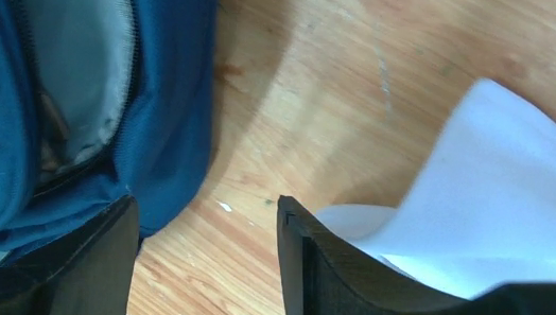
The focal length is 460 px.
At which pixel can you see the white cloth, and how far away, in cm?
(543, 202), 15.5 cm

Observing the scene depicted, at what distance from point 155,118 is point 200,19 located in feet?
0.14

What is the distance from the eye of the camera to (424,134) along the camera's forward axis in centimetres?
18.1

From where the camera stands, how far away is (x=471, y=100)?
15.8cm

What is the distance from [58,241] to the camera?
9.5 centimetres

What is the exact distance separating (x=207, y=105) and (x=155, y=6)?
5.7cm

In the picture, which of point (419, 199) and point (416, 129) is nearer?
point (419, 199)

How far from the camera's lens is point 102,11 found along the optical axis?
0.16 m

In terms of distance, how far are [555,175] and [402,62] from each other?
6.2 centimetres

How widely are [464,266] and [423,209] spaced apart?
0.134 ft

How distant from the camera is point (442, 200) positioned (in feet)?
0.49

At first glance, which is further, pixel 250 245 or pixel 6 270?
pixel 250 245

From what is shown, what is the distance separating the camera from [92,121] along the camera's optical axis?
18.4 cm

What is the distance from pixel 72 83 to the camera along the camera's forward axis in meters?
0.17

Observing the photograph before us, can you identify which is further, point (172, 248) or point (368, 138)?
point (172, 248)

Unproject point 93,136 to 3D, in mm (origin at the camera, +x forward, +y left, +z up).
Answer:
(187, 78, 9)

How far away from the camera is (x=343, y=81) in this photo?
0.18 metres

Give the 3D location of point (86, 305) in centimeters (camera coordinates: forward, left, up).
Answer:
(8.7, 3.8, -2.9)

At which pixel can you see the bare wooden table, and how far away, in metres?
(374, 32), 0.173 metres
